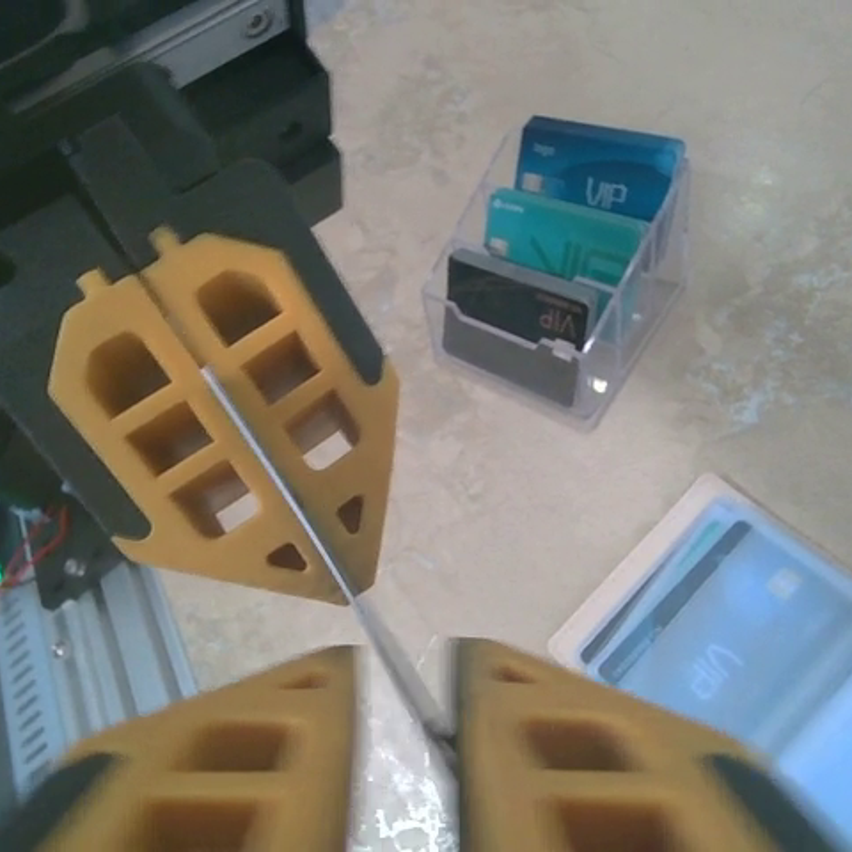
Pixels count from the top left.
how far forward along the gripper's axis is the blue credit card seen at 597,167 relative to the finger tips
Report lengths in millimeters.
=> 285 mm.
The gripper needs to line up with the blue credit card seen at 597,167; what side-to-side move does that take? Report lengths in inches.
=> Right 3.4 in.
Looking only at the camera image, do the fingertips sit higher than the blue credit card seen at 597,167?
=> No.
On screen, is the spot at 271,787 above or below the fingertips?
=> Below.
